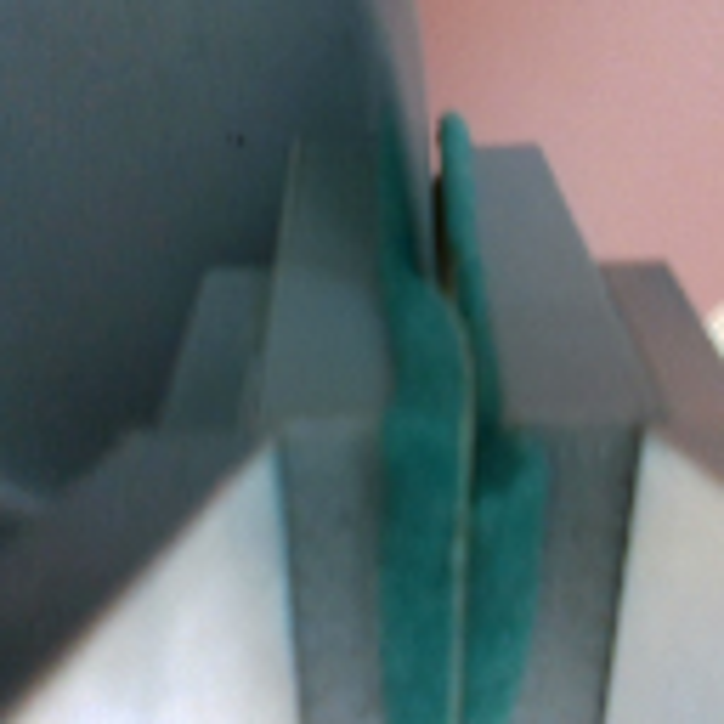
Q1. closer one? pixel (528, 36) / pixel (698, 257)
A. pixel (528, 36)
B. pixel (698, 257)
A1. A.

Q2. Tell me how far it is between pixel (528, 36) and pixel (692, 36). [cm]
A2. 5 cm

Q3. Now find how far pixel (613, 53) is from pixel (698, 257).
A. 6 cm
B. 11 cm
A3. A.

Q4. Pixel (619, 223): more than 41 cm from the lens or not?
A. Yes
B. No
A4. B.

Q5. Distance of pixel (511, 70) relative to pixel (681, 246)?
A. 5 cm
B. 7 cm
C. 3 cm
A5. B.

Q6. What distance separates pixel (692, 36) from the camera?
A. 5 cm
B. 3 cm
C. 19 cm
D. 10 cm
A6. C.

